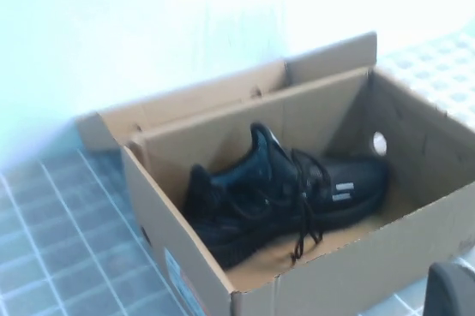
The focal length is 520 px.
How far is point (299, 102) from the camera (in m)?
0.583
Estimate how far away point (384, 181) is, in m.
0.626
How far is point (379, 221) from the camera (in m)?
0.623
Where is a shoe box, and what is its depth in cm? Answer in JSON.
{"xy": [255, 311], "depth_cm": 39.4}
